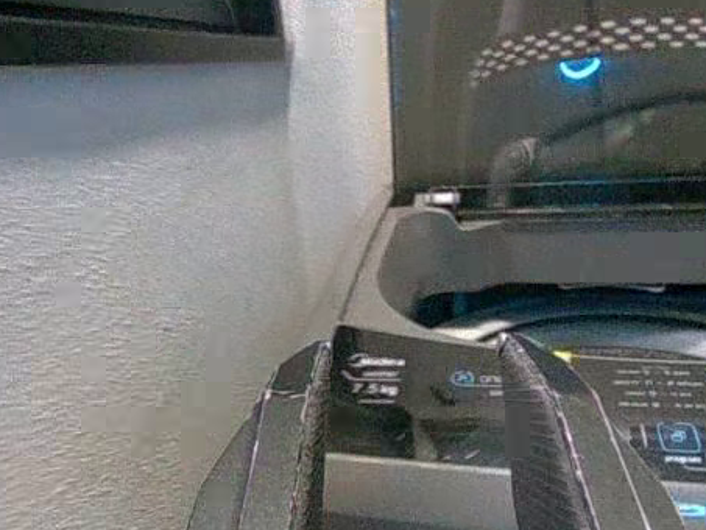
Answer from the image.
**Identify the one closer to the camera: point 298,379 or point 390,80.**
point 298,379

**Say the depth of point 658,164. A rough figure will do.**
60 centimetres

**From where the camera is, is point 572,312 the more distant one compared to point 363,402?**
yes

**Tell me how far into the scene point 621,487 sits, measured from the camera. A rough figure will do.**
7 centimetres

**Estimate how far from the lens point 16,367 is. A rough figure will do.**
33 centimetres

**Calculate the distance from point 572,312 to point 298,379. A rough figure will do.**
60 centimetres

**How far from point 621,487 is point 390,80? A rough figure will do.**
57 centimetres

